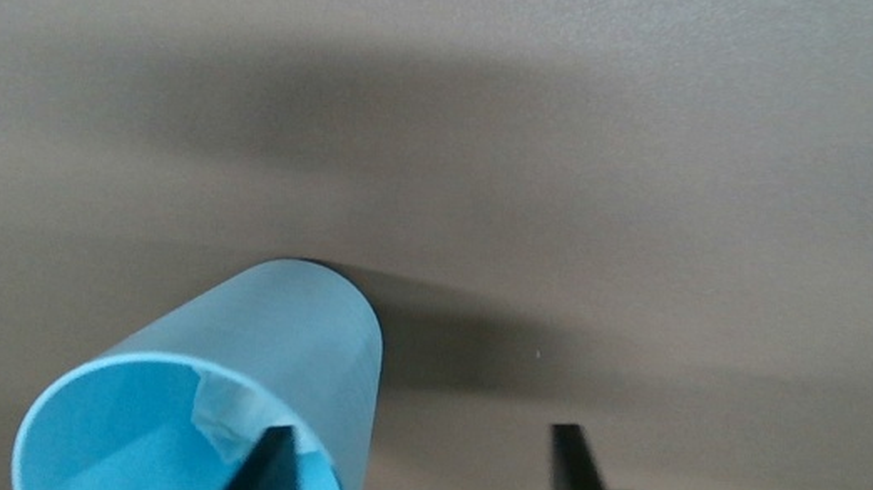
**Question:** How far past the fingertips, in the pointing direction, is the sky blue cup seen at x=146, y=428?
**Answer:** Still 0.9 in.

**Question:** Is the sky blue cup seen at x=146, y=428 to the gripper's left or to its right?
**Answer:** Left, as far as I can tell.

